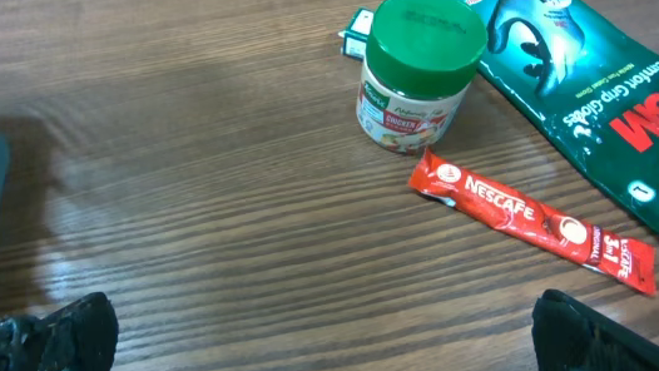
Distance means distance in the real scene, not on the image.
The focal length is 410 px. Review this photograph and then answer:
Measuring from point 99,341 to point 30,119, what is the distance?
0.27m

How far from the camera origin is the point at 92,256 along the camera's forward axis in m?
0.24

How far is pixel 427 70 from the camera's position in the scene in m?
0.21

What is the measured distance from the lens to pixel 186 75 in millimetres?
309

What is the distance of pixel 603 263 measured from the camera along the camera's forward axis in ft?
0.79

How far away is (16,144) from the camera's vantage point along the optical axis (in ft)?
0.91

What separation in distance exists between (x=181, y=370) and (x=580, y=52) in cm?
35.5

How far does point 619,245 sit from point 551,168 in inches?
2.46

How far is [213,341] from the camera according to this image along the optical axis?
0.22 meters

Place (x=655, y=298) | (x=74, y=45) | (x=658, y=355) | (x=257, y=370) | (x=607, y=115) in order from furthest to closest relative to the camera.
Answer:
1. (x=74, y=45)
2. (x=607, y=115)
3. (x=655, y=298)
4. (x=257, y=370)
5. (x=658, y=355)

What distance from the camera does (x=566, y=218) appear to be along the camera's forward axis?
0.25 m

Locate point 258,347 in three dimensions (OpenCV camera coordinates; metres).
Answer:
(-0.039, 0.088, 0.224)

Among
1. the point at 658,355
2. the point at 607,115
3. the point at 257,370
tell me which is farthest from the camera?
the point at 607,115

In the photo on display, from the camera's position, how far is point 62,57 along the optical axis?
31.4 cm

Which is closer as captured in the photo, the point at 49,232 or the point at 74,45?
the point at 49,232

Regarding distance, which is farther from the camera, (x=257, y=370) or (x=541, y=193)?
(x=541, y=193)

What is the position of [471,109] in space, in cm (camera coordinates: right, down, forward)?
(10.6, -5.7, 30.1)

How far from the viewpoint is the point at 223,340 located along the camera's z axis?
0.23 m

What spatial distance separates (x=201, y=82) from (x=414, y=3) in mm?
167

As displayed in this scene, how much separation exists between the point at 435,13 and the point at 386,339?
18.6 cm

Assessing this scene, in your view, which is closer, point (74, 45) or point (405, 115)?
point (405, 115)

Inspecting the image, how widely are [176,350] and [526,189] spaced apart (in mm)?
237

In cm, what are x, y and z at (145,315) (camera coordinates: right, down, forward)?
(-10.3, 7.3, 22.9)
